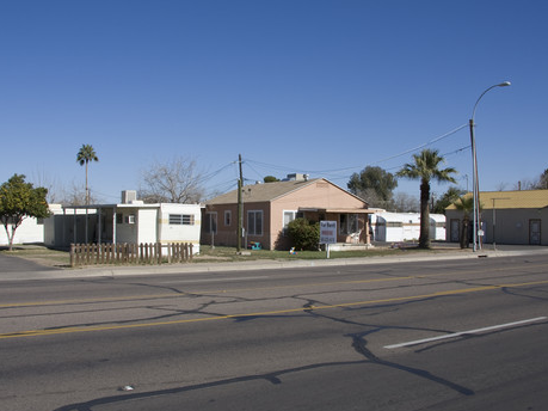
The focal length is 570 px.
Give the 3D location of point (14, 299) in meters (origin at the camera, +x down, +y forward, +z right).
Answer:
(2.19, 13.24, -6.06)

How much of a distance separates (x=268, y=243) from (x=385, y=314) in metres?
25.3

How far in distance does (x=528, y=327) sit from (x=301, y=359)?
4.95 meters

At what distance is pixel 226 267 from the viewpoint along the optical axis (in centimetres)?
2449

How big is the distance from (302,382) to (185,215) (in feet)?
79.4

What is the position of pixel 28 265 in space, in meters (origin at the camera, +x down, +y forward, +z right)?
(2.50, 23.50, -10.21)

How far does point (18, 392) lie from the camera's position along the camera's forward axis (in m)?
6.26

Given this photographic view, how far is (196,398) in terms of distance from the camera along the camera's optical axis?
619cm

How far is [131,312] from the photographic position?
1158 cm

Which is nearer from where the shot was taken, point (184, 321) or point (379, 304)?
point (184, 321)

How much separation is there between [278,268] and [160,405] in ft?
63.5

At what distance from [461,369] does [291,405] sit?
9.02 feet

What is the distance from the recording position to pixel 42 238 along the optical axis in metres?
42.0

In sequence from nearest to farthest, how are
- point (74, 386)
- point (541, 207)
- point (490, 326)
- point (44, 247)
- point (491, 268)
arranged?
point (74, 386)
point (490, 326)
point (491, 268)
point (44, 247)
point (541, 207)

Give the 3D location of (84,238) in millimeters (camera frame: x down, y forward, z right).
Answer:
(2174, 37502, -12540)

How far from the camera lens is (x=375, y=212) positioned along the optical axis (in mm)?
40666

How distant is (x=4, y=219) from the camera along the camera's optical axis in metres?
32.5

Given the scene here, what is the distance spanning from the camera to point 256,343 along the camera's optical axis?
889 centimetres

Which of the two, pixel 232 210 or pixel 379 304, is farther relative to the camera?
pixel 232 210

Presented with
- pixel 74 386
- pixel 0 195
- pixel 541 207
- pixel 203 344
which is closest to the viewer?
pixel 74 386

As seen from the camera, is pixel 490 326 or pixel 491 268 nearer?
pixel 490 326

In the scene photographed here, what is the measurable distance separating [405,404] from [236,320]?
5.17m

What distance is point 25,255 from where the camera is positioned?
29.8 meters
